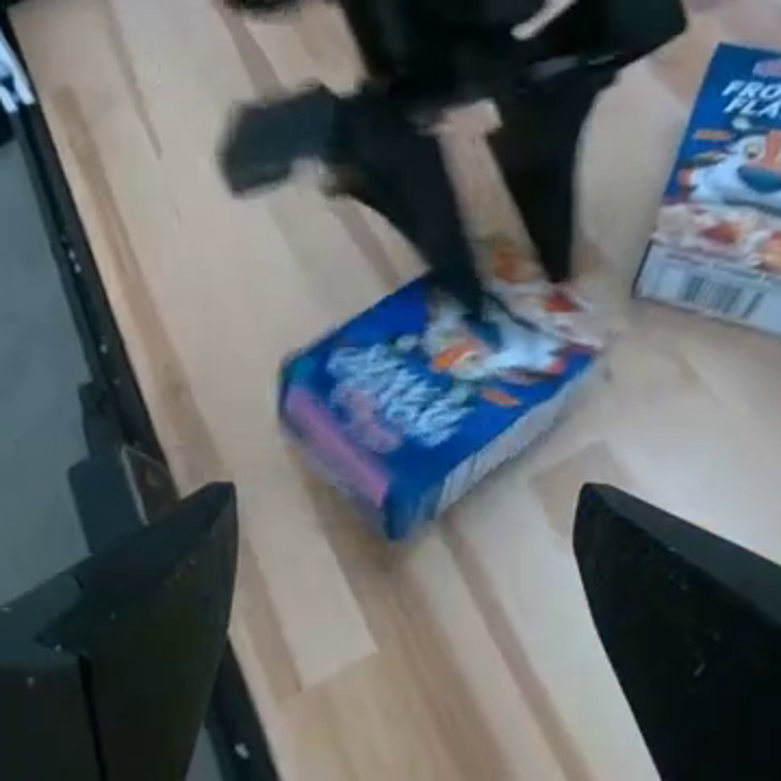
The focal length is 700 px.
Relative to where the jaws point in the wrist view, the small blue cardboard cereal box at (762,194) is 3.2 centimeters up.
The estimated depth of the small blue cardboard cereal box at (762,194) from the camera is 29.2 centimeters.
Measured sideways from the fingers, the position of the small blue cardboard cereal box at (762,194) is 16.6 centimeters right.
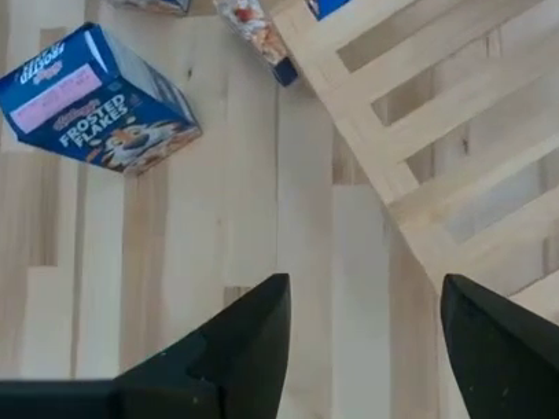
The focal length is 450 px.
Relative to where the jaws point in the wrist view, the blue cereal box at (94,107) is 2.4 centimeters up.
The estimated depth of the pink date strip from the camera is 24.5 centimeters.
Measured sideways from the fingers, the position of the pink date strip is 14.6 centimeters left.
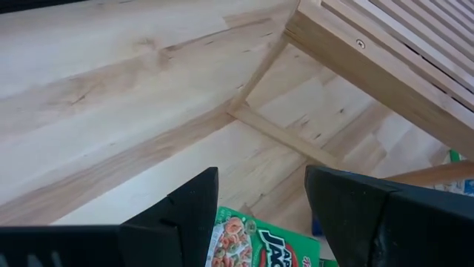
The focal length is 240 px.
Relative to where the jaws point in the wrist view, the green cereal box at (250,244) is 12.1 centimeters down.
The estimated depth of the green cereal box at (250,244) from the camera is 22.9 centimeters.
